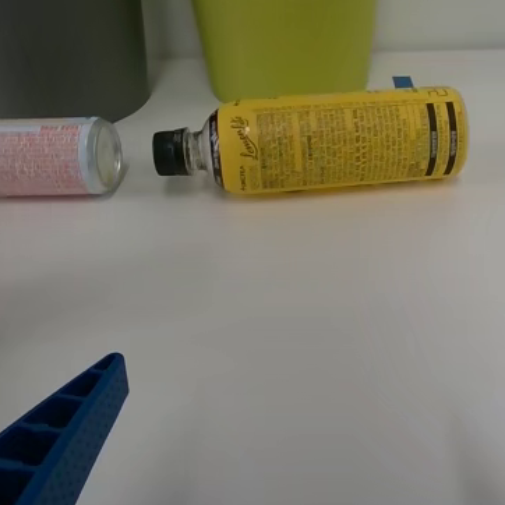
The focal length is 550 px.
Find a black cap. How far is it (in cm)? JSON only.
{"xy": [169, 154], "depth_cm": 35.6}
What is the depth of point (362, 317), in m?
0.283
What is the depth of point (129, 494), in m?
0.206
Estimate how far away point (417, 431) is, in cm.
22.7
